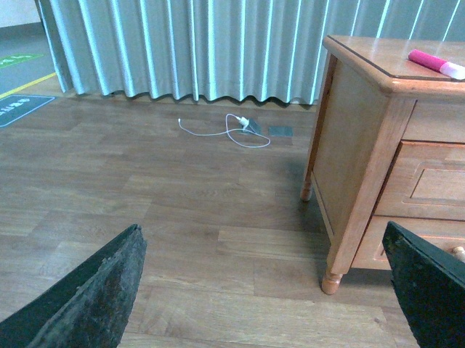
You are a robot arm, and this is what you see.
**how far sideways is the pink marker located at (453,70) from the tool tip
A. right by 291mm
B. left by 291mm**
A

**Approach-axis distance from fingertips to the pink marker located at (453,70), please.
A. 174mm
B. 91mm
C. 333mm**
C

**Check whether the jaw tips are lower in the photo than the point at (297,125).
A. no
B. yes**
B

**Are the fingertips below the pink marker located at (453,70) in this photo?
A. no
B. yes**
B

